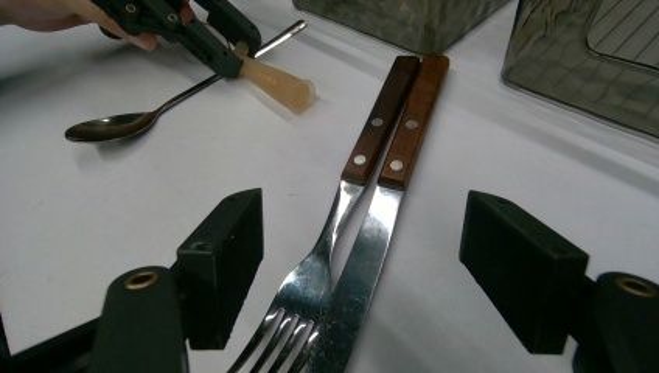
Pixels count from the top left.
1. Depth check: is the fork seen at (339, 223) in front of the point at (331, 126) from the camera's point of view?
Yes.
